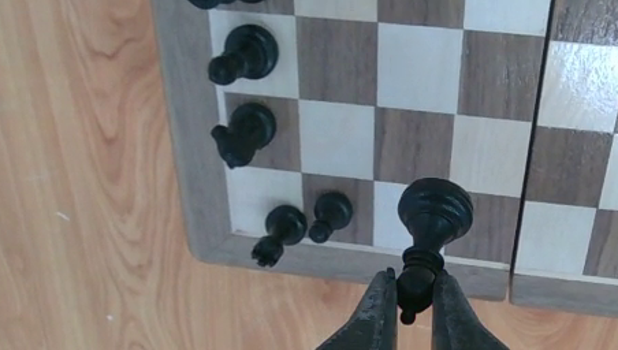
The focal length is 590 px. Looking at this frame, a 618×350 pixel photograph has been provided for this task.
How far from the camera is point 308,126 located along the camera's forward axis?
0.234 meters

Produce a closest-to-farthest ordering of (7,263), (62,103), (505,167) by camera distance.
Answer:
(505,167) → (62,103) → (7,263)

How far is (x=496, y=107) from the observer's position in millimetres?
207

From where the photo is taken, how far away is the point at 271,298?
31.0 centimetres

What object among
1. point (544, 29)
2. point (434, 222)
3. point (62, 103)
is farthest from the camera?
point (62, 103)

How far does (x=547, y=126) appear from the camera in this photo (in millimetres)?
203

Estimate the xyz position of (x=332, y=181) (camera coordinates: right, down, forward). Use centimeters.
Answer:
(1.0, 0.3, 24.1)

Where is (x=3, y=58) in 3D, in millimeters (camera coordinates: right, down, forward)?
(-133, -51, 296)

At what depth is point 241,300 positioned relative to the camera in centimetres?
31.7

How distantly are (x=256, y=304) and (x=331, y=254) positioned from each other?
0.251ft

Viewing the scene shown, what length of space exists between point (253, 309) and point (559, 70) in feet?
0.652

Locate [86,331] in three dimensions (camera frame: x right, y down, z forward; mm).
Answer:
(-125, 90, 361)

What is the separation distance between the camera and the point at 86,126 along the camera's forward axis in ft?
0.979

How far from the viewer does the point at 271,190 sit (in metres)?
0.252

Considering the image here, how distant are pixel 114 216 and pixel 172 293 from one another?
1.96 inches

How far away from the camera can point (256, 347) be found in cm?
32.8

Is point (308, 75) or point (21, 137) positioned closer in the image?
point (308, 75)

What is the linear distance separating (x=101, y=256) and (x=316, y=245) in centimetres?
13.4

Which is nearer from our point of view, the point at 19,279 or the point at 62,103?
the point at 62,103

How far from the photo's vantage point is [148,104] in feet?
0.928

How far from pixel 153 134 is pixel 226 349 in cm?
12.6

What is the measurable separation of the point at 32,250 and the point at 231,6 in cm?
19.7

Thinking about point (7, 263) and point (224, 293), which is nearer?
point (224, 293)
